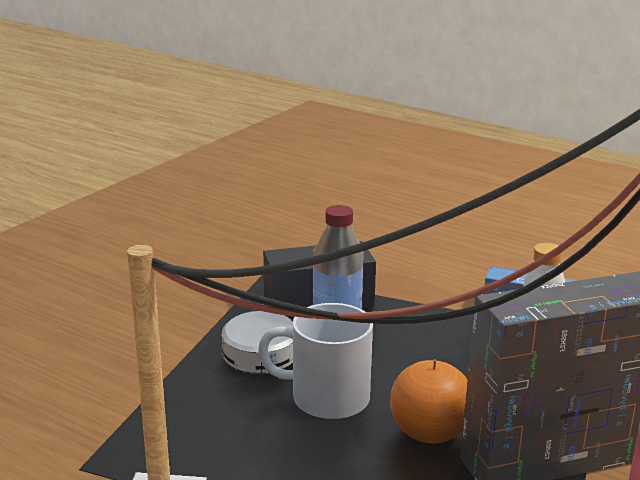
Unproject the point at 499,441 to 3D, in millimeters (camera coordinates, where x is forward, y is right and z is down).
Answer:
(811, 157, 177)

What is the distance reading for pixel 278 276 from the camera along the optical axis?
1087 mm

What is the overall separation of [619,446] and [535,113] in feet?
9.603

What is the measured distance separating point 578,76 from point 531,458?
288.8cm

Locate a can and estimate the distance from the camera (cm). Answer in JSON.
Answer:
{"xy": [248, 342], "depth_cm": 99.6}

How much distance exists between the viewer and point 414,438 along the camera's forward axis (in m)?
0.885

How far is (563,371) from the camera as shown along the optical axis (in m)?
0.798

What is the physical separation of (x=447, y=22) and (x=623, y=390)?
3089 mm

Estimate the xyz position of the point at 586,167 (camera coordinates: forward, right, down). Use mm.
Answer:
(1582, 456, -124)

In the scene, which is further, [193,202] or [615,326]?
[193,202]

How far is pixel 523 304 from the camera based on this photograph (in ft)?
2.586

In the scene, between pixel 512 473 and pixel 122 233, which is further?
pixel 122 233

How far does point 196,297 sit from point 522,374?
19.62 inches

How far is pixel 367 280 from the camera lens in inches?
44.08

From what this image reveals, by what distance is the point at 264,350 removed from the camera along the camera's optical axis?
3.122 feet

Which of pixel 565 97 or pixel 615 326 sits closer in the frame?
pixel 615 326

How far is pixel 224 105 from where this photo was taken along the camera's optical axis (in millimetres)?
3965

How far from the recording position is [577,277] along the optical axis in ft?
3.994
